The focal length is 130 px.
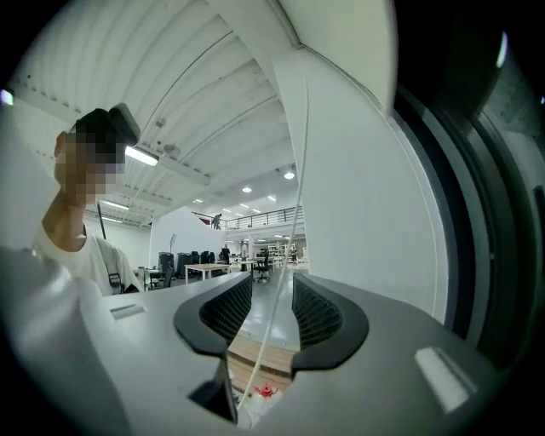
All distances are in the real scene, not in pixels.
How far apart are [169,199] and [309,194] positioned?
3.873 meters

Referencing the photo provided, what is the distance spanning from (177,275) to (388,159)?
5.085 metres

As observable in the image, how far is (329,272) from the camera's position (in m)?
0.174

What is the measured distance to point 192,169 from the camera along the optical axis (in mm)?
1902

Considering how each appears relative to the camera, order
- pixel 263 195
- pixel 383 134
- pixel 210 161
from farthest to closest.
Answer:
pixel 263 195, pixel 210 161, pixel 383 134

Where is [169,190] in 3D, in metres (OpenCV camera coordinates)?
(-2.360, -0.503, 2.474)

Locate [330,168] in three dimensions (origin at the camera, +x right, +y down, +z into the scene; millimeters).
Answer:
(100, -76, 206)

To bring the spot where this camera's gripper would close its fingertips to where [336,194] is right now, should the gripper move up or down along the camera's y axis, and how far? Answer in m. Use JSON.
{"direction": "up", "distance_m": 0.081}

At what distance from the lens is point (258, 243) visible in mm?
4577

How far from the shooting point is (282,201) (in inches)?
164.37

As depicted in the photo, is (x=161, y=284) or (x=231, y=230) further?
(x=231, y=230)

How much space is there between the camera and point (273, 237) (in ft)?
14.882

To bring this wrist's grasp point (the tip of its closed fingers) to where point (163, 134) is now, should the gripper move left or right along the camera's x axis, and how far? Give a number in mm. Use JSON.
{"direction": "left", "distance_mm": 1354}

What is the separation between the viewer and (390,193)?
0.151 m

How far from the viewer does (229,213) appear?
4406mm

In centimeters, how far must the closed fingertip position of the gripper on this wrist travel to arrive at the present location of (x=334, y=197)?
15.7

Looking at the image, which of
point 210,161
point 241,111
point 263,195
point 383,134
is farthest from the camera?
point 263,195

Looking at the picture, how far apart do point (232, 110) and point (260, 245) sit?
4152 mm

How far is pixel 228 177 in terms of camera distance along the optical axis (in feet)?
6.475

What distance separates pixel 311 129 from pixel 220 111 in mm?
1359

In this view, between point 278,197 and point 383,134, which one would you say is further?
point 278,197

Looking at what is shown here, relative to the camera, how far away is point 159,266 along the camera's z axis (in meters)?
2.653

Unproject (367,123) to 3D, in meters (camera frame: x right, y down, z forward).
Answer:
(0.180, -0.170, 0.183)

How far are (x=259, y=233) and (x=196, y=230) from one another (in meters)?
2.243

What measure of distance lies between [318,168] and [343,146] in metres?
0.063

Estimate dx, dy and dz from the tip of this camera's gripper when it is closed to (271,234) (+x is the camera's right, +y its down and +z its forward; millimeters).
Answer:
(-54, 738, 4412)

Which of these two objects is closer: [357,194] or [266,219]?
[357,194]
